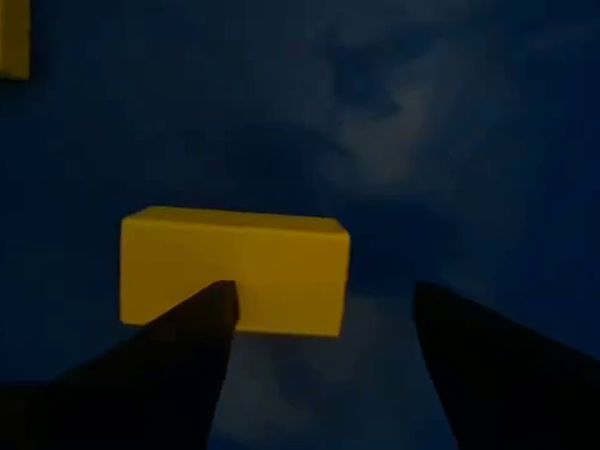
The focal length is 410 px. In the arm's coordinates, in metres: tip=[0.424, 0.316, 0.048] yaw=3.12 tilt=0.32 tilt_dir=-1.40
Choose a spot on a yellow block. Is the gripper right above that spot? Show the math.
Yellow block: pixel (235, 270)
Going straight down, the gripper lands at: (325, 297)
Error right in the picture ≈ -0.024 m
Error up in the picture ≈ 0.008 m
Picture right, in the arm's axes = (cos(yaw), sin(yaw)) = (cos(3.12), sin(3.12)) = (-1.000, 0.022)
Picture up, in the arm's axes = (-sin(yaw), cos(yaw)) = (-0.022, -1.000)
Move = error right * picture right + error up * picture up = -0.024 * (-1.000, 0.022) + 0.008 * (-0.022, -1.000) = (0.024, -0.009) m
New position = tip + move = (0.424, 0.316) + (0.024, -0.009) = (0.448, 0.307) m
Length of the move = sqrt(0.024^2 + (-0.009)^2) = 0.026 m
Lined up (within 0.02 m)? 0.026 >= 0.02, so no
